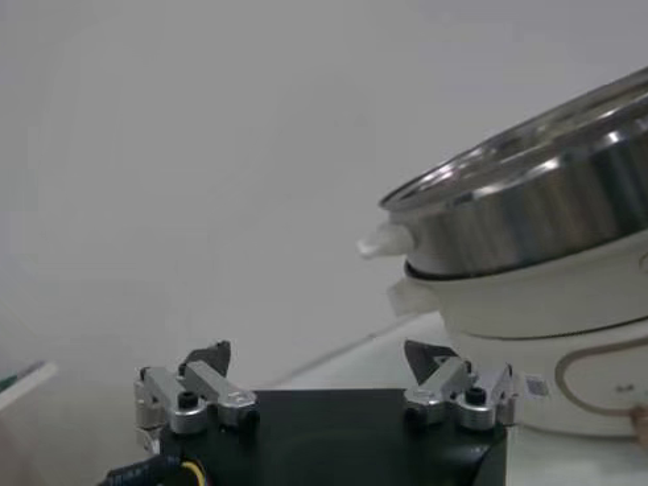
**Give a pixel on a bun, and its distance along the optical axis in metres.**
Bun not found

